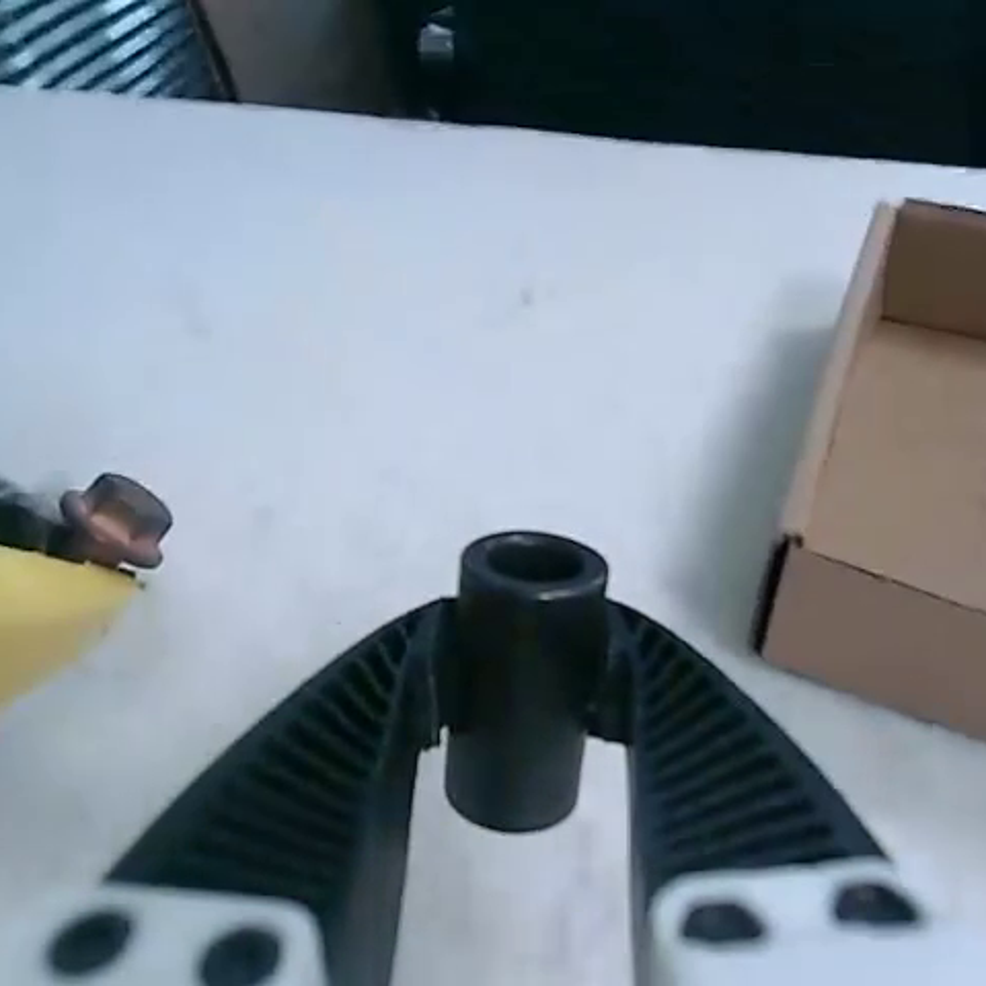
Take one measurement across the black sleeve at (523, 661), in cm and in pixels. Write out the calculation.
Actual span ≈ 4.2 cm
Edge pixels: (501, 830), (540, 532)
Span in pixels = sqrt((540 - 501)^2 + (830 - 532)^2) = 301 px
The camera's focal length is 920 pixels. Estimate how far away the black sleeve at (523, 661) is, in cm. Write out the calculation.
Distance = focal length * actual span / span in pixels = 920 * 4.2 / 301 = 12.8 cm
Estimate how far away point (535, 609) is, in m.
0.117
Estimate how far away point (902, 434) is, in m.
0.275
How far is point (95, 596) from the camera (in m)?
0.162
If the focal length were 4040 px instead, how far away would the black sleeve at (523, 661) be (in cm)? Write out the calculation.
Distance = focal length * actual span / span in pixels = 4040 * 4.2 / 301 = 56.4 cm
